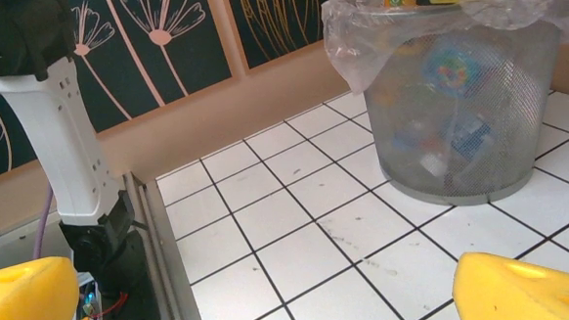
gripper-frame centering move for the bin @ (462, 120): Right 0.239 m; down 0.115 m
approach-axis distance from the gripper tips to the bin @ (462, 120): 0.341 m
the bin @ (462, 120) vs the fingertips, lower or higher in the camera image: Higher
